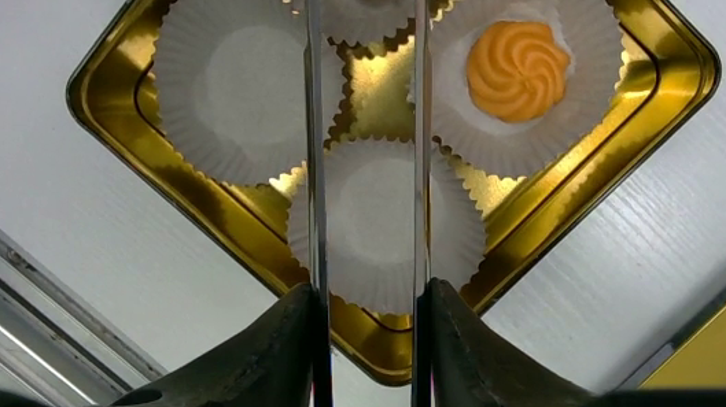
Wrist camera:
Is the orange-yellow cookie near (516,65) narrow enough to fit between fingers with a 2 cm opening? Answer in JSON. -> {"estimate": false}
hey, in this photo is the orange-yellow cookie on the left or right side of the white pleated paper cup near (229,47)? Answer in JSON. -> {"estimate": "right"}
